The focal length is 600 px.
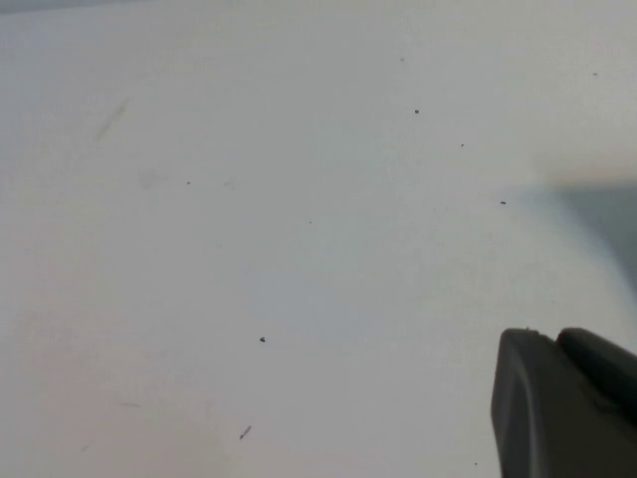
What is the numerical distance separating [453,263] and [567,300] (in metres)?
0.057

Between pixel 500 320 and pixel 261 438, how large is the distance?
0.121 m

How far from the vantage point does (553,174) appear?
0.347 m

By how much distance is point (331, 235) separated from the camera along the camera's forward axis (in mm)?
340

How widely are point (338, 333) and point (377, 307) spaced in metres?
0.024

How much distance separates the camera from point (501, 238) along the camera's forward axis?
0.318 meters

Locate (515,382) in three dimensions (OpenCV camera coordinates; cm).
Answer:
(3.3, 2.2, 9.9)

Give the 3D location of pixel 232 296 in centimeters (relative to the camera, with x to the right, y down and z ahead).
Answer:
(-4.3, 2.6, 31.7)

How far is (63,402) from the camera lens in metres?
0.283

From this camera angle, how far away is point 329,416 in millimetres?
256

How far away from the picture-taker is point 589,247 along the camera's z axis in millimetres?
303

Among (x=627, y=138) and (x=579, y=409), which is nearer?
(x=579, y=409)

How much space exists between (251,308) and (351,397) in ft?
0.251

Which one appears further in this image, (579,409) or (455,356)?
(455,356)

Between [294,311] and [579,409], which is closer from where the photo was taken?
[579,409]

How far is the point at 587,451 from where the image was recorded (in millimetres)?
71

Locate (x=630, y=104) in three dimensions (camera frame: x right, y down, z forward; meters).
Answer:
(0.201, -0.091, 0.385)

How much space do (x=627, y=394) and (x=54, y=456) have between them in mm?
246

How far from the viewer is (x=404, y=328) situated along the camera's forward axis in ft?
0.934

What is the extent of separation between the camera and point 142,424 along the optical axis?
0.267 meters

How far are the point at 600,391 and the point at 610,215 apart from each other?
0.856 feet
